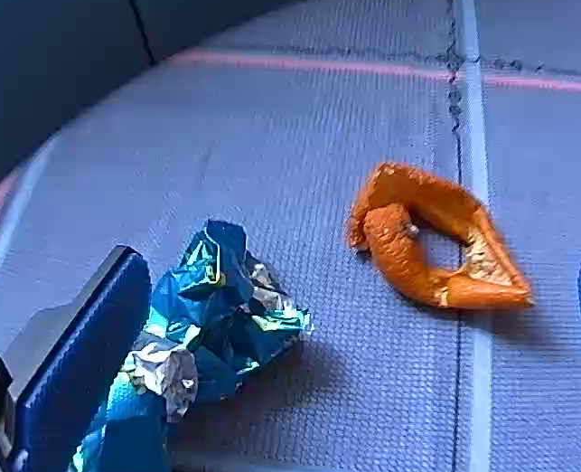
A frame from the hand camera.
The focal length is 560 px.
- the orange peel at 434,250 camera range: 16.7cm
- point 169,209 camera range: 18.4cm
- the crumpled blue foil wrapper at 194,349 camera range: 13.2cm
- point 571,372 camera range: 14.2cm
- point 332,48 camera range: 21.5cm
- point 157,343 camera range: 13.1cm
